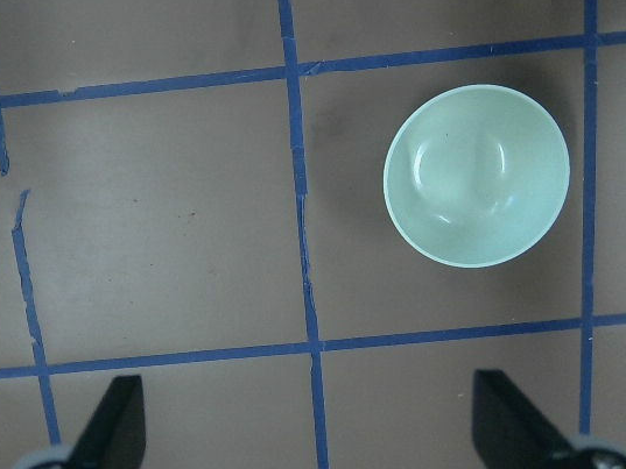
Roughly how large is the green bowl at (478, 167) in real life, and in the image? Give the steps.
Real size ≈ 13.3 cm
Opposite edges: (384, 176), (569, 176)
Apparent size = 569 - 384 = 185 px
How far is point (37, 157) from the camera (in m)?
0.46
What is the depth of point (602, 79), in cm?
43.4
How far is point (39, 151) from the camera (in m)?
0.45
